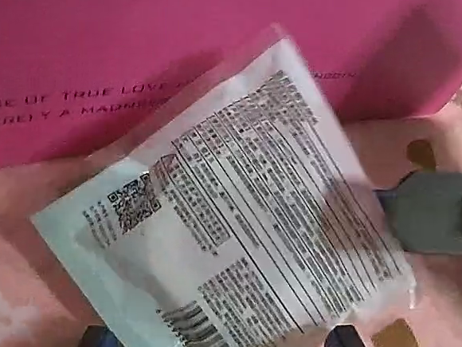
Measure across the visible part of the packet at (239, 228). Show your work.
Physical span ≈ 7.7 cm
Edges: (99, 315), (355, 157)
Span in the image = √((355 - 99)² + (315 - 157)²) = 301 px
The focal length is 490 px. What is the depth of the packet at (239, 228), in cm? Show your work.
Distance = focal length · physical span / span in the image = 490 · 7.7 / 301 = 12.5 cm
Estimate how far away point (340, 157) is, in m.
0.123
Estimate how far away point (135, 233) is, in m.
0.123
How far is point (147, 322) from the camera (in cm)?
12.1
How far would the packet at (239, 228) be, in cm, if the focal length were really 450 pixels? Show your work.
Distance = focal length · physical span / span in the image = 450 · 7.7 / 301 = 11.5 cm
